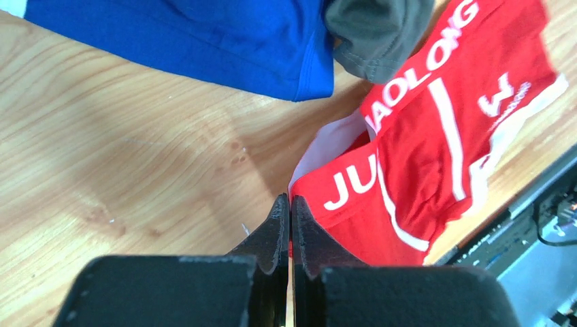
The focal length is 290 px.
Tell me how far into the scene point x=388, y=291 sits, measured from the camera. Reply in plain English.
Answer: Point x=388, y=291 sits about 0.032 meters away.
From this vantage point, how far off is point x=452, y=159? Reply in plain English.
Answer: Approximately 0.283 meters.
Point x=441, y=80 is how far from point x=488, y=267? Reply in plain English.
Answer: Around 0.342 meters, point to point.
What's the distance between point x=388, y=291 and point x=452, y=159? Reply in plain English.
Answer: Estimated: 0.289 meters.
